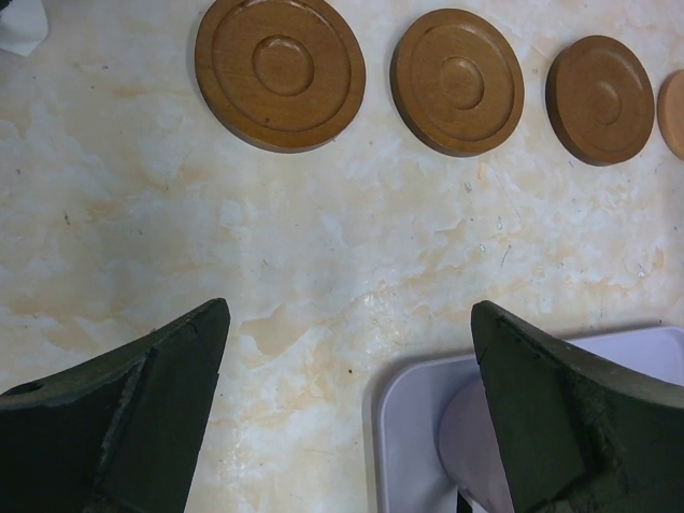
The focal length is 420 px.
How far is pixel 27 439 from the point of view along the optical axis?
59 mm

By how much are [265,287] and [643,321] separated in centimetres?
33.1

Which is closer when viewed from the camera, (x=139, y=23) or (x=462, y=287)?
(x=139, y=23)

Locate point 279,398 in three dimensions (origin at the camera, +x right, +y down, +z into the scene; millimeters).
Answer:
(-40, 90, 265)

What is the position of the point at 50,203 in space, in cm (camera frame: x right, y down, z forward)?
(-16.2, -2.9, 23.3)

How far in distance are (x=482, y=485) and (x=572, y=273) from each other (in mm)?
188

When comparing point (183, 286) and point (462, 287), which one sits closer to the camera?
point (183, 286)

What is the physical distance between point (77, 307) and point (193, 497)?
129 mm

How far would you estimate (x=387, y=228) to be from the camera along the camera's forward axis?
29.4 cm

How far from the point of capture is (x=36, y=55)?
0.771 ft

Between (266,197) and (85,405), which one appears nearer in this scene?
(85,405)

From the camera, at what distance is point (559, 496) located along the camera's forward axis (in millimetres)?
86

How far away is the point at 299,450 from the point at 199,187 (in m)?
0.18

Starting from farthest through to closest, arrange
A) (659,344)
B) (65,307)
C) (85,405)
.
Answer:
(659,344) → (65,307) → (85,405)

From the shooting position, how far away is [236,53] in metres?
0.26

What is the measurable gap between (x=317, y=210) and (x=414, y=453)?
18.0cm

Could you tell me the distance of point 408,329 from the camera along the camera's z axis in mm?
294

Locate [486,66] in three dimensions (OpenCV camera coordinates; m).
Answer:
(0.110, -0.145, 0.317)

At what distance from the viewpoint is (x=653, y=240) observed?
1.220 feet

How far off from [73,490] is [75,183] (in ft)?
0.70

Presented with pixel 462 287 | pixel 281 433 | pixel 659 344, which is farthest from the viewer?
pixel 659 344

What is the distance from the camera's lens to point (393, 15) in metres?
0.30

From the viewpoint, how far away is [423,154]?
1.003ft
